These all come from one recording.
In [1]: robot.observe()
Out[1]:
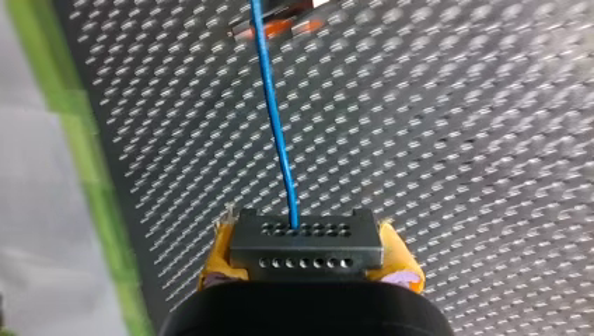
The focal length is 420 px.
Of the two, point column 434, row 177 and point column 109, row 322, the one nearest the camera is point column 434, row 177.
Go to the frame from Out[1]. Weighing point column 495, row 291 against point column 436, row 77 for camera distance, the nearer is point column 436, row 77.
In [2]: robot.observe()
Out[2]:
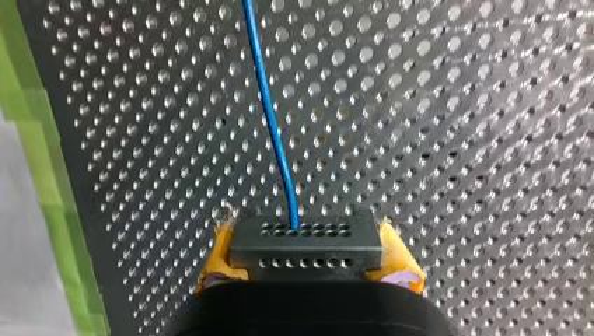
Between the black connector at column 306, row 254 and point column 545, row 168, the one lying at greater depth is point column 545, row 168.
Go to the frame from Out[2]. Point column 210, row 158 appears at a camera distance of 35.9 centimetres.
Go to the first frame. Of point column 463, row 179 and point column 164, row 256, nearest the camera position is point column 463, row 179.
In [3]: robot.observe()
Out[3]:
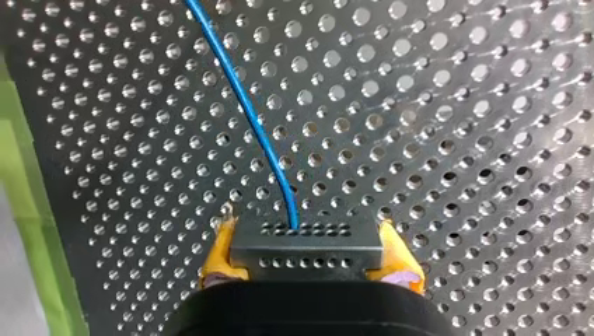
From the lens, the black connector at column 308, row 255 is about 11.2 centimetres away.
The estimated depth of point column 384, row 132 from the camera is 25.5 centimetres.
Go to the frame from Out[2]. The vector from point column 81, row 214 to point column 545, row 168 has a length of 40.3 centimetres.
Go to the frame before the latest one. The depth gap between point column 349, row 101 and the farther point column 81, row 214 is 8.8 centimetres.
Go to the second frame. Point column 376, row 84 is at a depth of 31.1 centimetres.
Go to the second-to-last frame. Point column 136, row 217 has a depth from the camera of 39.8 centimetres.
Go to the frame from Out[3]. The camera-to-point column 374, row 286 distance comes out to 8.4 centimetres.
